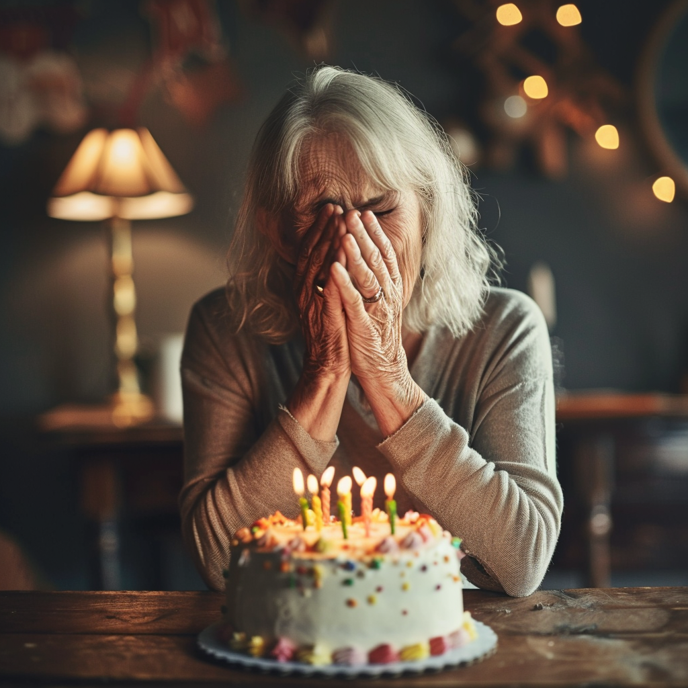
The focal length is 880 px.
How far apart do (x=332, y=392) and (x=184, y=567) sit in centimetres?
204

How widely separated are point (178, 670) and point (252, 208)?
81 cm

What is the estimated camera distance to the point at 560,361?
10.1 ft

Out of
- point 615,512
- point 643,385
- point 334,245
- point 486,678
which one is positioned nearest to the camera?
point 486,678

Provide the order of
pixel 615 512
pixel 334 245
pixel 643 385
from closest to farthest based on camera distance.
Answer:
pixel 334 245 → pixel 615 512 → pixel 643 385

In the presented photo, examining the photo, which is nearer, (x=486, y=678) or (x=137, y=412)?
(x=486, y=678)

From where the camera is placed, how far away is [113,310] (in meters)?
2.97

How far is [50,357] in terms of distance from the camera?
10.2ft

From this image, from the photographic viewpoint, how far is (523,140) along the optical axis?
3061 mm

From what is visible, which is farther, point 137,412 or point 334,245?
point 137,412

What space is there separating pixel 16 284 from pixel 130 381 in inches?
21.5

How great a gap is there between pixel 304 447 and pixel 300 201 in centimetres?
37

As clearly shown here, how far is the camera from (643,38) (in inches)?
119

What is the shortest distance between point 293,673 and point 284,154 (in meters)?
0.79

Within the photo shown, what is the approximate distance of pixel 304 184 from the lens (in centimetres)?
132

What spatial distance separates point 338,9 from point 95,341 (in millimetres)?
1436

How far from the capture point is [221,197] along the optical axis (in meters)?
3.10

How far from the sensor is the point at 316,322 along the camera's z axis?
1302 mm

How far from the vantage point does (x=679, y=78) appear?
2.99 meters

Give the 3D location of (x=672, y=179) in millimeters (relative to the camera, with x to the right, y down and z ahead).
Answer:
(1133, -566, 3041)

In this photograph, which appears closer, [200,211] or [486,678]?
[486,678]

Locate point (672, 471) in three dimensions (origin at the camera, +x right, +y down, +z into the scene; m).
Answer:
(0.96, 0.37, 2.57)

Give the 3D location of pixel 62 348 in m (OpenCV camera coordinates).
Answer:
(-0.99, 0.02, 3.10)
